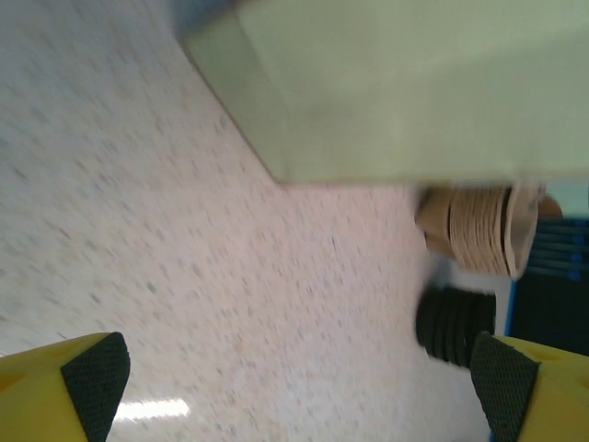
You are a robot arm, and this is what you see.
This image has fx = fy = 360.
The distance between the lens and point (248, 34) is 17 cm.
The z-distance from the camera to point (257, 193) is 24 cm.
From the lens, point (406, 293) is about 40 cm away.
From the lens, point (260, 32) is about 16 cm away.
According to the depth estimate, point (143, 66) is 18 cm from the camera.
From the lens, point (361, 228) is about 33 cm away.
